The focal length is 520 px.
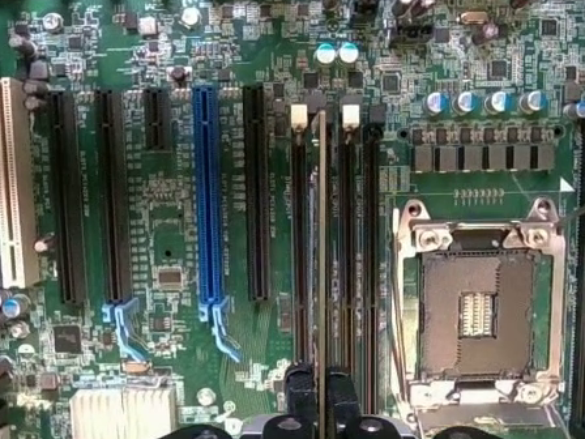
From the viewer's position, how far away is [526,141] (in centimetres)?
22.4

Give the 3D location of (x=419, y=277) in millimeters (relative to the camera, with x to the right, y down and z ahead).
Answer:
(55, 25, 226)

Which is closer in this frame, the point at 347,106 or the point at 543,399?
the point at 347,106

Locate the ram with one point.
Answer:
[320,239]

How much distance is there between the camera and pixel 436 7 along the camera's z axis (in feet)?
0.717

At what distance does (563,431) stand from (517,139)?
0.134 m

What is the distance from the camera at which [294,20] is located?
0.714 feet

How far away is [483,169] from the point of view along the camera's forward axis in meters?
0.220

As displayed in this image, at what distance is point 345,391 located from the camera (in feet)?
0.443

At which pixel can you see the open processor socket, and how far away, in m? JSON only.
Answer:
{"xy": [482, 305], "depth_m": 0.228}

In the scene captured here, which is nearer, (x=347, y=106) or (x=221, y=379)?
(x=347, y=106)

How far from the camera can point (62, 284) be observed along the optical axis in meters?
0.216

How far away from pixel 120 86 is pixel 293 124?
0.077 meters

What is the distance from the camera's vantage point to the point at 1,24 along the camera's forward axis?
0.213 metres

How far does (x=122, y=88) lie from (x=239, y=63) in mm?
51

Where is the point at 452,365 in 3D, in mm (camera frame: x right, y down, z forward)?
(71, 65, 229)

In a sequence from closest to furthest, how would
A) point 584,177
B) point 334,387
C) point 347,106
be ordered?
1. point 334,387
2. point 347,106
3. point 584,177

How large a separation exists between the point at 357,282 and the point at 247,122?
0.273 ft

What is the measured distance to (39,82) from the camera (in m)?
0.211
